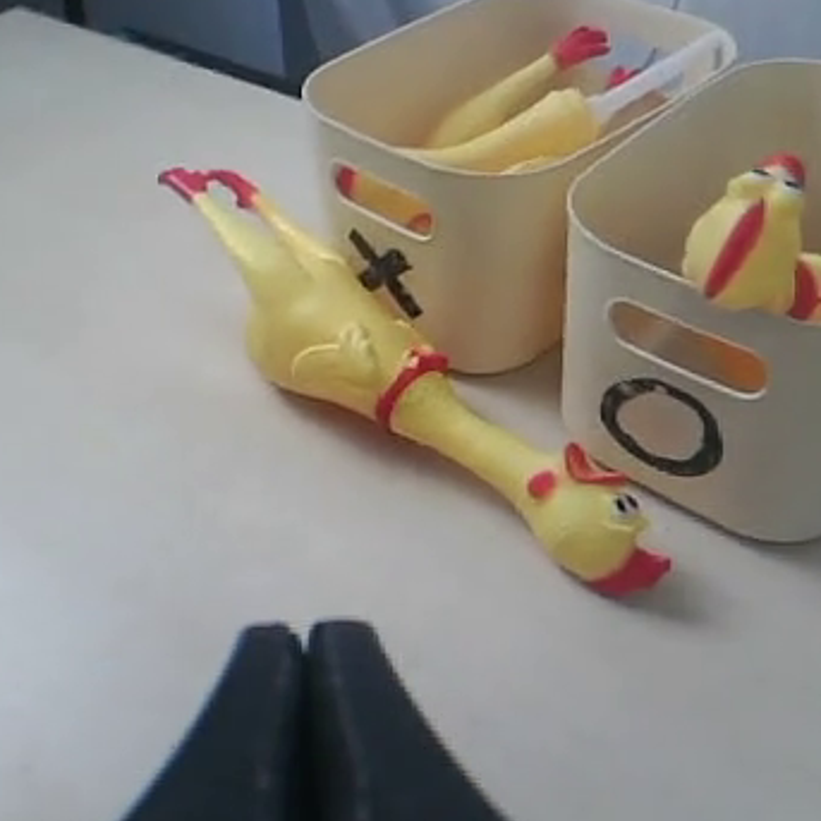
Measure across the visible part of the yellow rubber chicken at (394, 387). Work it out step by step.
True span ≈ 27.6 cm
Opposite edges: (234, 260), (647, 587)
Span in the image = √((647 − 234)² + (587 − 260)²) = 527 px
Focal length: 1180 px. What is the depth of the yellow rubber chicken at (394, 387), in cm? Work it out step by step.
Depth = focal length × true span / span in the image = 1180 × 27.6 / 527 = 61.8 cm
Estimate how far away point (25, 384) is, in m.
0.709
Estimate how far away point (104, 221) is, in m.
0.848
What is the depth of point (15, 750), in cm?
51.4
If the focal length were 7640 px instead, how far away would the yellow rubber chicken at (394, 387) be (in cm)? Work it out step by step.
Depth = focal length × true span / span in the image = 7640 × 27.6 / 527 = 400.1 cm
